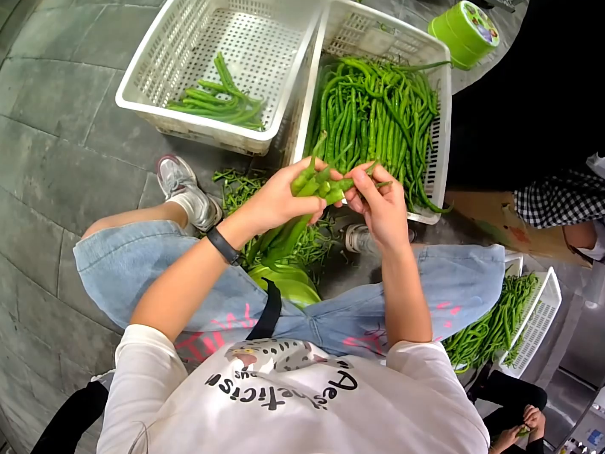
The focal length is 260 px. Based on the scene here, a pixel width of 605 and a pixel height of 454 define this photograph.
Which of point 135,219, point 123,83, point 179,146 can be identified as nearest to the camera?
point 135,219

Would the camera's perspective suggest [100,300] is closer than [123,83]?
Yes

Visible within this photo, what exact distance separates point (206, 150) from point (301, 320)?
0.558 metres

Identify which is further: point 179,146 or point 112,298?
point 179,146

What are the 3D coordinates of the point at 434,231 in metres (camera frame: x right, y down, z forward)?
(0.509, 0.018, 0.922)

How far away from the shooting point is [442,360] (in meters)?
0.317

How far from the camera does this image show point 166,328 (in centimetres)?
29.2

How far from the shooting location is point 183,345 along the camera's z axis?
367mm

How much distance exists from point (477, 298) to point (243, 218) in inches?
17.37

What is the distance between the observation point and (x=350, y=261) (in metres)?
0.850

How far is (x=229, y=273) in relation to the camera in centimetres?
43.2

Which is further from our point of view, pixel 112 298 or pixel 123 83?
pixel 123 83

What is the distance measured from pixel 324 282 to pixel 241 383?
2.042 feet

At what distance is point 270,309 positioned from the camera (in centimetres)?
44.2

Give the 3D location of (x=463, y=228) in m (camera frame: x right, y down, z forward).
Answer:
(0.663, 0.009, 0.935)

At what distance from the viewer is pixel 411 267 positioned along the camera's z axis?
13.34 inches

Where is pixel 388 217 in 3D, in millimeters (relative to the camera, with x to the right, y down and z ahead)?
(104, -11, 308)

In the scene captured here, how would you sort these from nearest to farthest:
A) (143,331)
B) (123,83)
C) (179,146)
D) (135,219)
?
(143,331)
(135,219)
(123,83)
(179,146)

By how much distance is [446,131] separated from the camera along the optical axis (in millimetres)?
566

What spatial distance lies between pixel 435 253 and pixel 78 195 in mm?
1092

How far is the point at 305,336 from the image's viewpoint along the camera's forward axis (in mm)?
439

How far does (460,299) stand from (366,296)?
0.192m

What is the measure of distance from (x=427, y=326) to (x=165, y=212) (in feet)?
1.750
